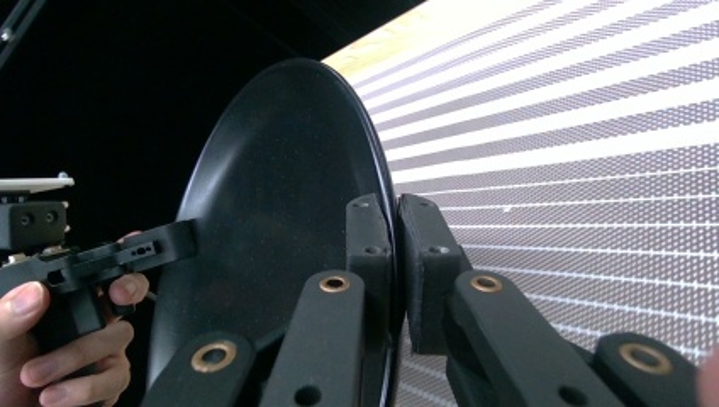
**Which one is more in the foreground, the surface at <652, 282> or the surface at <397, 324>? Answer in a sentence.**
In the comparison between the surface at <652, 282> and the surface at <397, 324>, the closer to the camera is the surface at <397, 324>.

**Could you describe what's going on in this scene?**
Dark gripper jaws are closed around the rim of a shiny black plate that is tilted up on its edge. On the left, a hand holds another black device that reaches the plate's other side. A pale striped, woven-looking surface fills the right side, and the upper left background is very dark.

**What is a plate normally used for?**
A plate is normally used for serving or holding food.

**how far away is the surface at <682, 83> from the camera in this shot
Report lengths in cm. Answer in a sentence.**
The surface at <682, 83> is at a depth of 18.1 centimeters.

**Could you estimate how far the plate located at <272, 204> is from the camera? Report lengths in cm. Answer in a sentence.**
Along the camera's viewing axis, the plate located at <272, 204> is 20.2 centimeters out.

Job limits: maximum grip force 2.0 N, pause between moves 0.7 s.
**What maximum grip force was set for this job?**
2.0 N

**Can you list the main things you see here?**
Black plate, gripper jaws, hand holding a device, striped woven surface

